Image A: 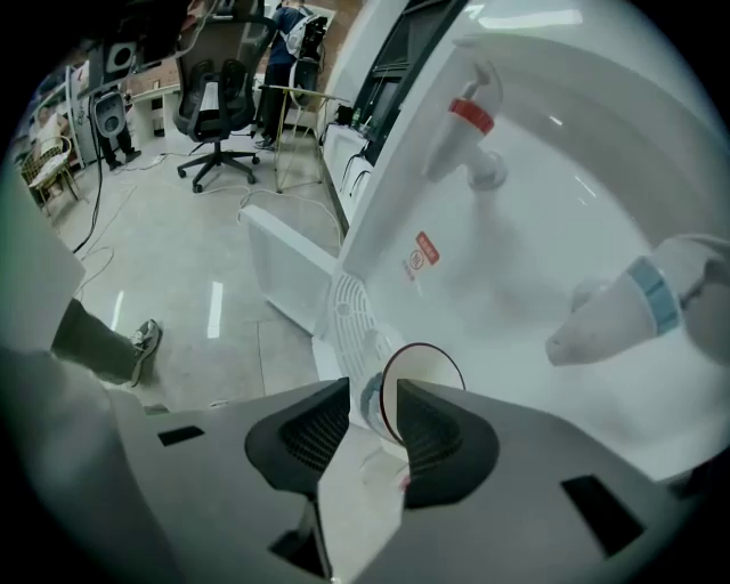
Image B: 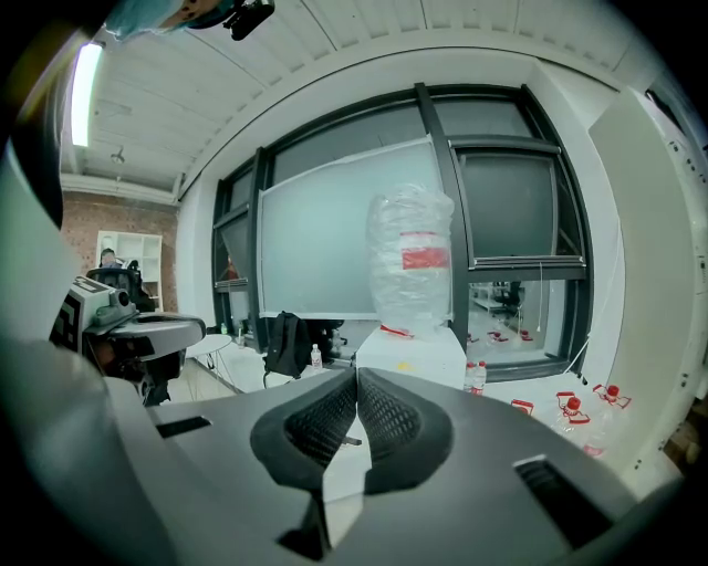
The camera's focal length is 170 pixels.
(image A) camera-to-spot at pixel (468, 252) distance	0.127 m
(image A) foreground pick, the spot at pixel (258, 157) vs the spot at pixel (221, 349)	the spot at pixel (221, 349)
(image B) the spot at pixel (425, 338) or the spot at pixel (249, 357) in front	the spot at pixel (425, 338)
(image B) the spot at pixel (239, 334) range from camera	1.874 m
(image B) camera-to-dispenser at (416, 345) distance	0.511 m
